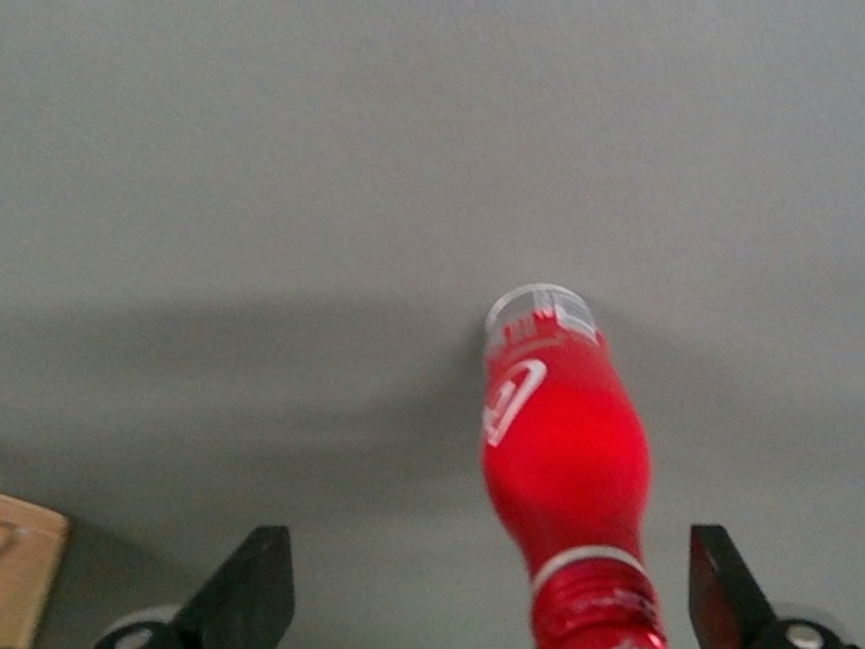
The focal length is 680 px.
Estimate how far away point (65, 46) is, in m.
0.253
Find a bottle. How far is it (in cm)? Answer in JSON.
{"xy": [565, 462], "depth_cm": 17.8}
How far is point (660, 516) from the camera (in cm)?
33.7
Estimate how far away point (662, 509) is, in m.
0.336
